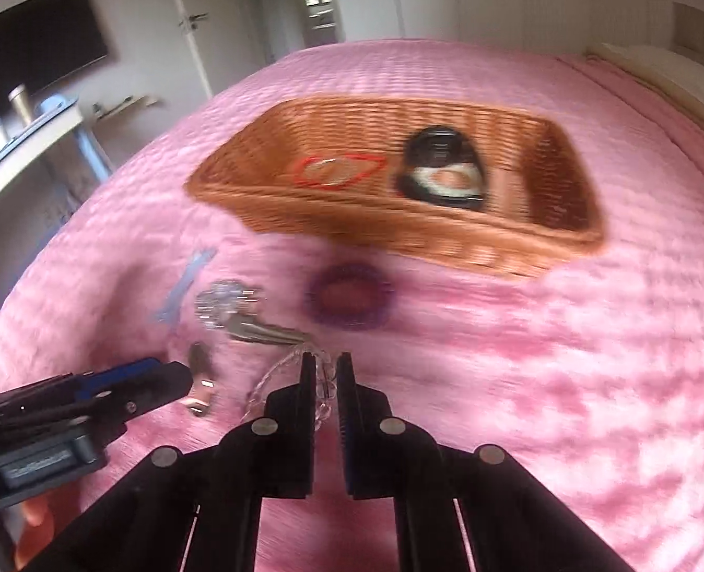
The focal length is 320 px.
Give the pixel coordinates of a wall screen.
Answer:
(15, 57)

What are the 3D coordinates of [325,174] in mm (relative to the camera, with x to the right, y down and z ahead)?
(-22, -96, 266)

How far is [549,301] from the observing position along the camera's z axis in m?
0.181

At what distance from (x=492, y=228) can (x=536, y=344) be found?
75 mm

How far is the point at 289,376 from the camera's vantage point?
0.168m

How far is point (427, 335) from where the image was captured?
0.578ft

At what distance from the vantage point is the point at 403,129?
289 mm

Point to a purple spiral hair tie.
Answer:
(349, 294)

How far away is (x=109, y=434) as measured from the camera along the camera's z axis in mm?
90

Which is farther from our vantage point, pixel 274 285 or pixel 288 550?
pixel 274 285

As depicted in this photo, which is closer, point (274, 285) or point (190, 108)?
point (274, 285)

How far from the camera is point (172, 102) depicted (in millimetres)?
1558

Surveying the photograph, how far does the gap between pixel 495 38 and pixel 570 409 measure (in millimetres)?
2092

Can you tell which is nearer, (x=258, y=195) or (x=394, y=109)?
(x=258, y=195)

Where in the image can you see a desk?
(18, 144)

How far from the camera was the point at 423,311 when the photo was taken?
187 millimetres

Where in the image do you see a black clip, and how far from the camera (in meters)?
[442, 170], 0.247 meters

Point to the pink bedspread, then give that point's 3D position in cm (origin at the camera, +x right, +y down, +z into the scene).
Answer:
(562, 365), at (12.1, 4.5, 15.1)

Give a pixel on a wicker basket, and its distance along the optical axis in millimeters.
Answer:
(432, 224), 153 millimeters

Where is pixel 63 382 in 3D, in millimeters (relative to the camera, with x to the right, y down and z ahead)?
(-163, 56, 122)

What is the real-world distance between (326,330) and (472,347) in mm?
84

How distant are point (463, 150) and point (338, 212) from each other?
117mm

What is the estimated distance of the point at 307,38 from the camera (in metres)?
2.997
